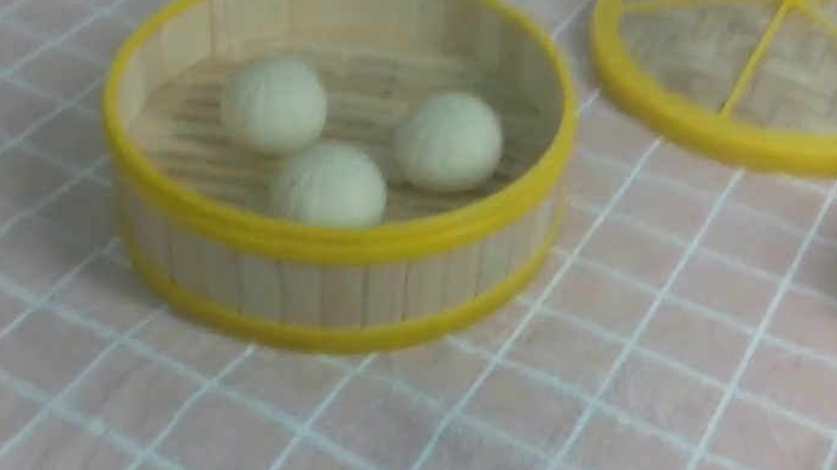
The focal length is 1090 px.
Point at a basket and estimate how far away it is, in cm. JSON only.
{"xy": [404, 34], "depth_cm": 60.4}
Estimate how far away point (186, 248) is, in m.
0.472
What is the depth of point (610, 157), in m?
0.597
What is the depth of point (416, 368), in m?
0.485
